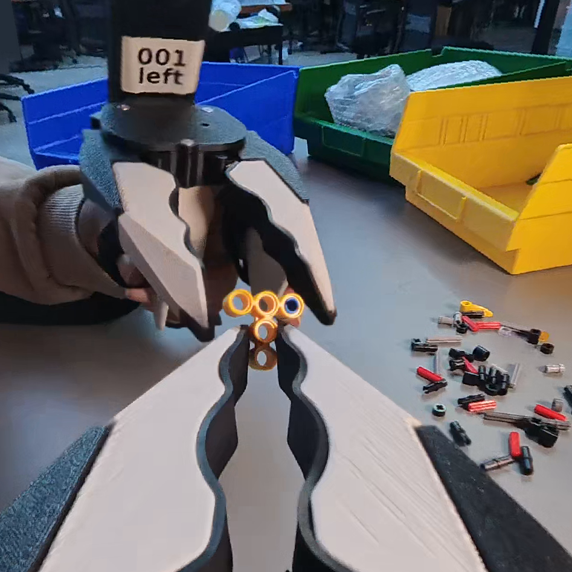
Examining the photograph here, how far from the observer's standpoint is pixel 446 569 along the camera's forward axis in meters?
0.063

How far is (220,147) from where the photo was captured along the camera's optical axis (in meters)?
0.252

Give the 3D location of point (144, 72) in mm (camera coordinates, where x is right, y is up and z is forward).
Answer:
(-71, 99, 261)

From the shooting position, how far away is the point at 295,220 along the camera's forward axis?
8.62 inches

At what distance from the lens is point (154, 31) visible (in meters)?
0.247

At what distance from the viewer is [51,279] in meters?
0.345

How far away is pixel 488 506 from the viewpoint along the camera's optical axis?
0.074 meters

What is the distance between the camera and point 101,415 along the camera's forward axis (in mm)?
273

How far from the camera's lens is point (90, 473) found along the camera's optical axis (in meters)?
0.078

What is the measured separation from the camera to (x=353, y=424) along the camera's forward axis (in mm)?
93
